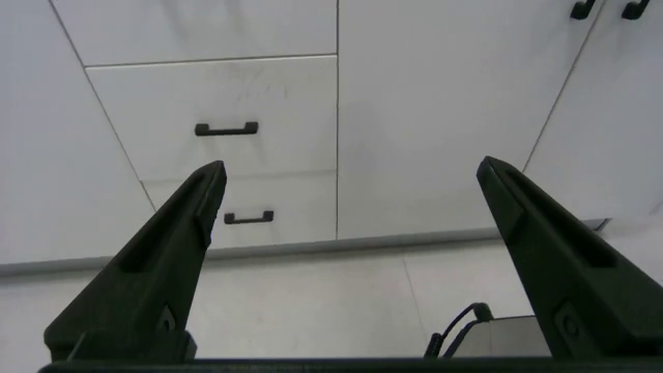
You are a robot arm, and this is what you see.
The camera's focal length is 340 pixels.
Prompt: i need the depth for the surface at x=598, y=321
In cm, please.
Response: 7.5

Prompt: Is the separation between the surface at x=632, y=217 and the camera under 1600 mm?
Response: Yes

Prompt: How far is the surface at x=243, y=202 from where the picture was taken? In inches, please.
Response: 26.8

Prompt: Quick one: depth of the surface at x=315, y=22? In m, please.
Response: 0.478

